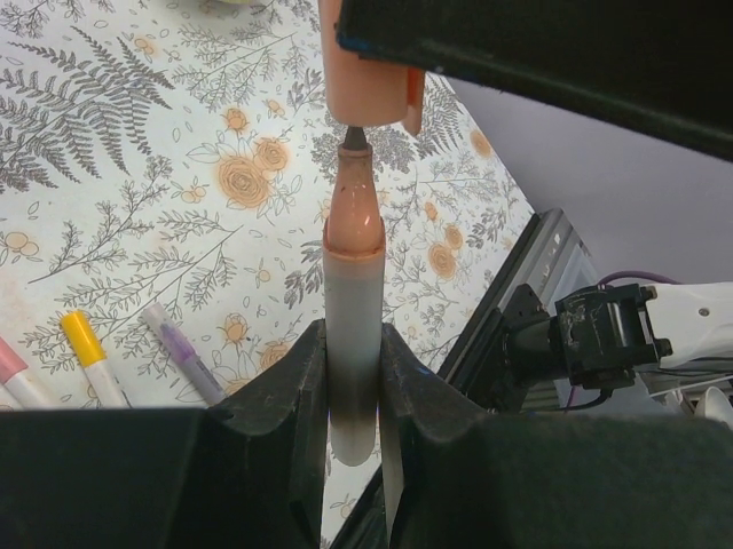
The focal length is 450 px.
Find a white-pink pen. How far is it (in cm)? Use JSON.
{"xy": [18, 380], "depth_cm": 22.2}
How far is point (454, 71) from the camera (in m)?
0.073
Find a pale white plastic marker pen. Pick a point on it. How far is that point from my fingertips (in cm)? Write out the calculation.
Where the fingertips would meet: pixel (353, 333), depth ≈ 14.9 cm
Pale white plastic marker pen: pixel (355, 228), depth ≈ 9.3 cm
Ahead = object depth − fingertip depth = 9.3 − 14.9 = -5.6 cm
Right of the fingertips ≈ 0.1 cm
Down from the fingertips ≈ -2.8 cm
Distance = √(ahead² + right² + down²) = √((-5.6)² + 0.1² + (-2.8)²) = 6.3 cm
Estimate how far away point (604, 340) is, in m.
0.373
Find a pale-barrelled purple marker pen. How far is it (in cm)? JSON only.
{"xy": [181, 351], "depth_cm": 27.1}
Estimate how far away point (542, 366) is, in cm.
44.2
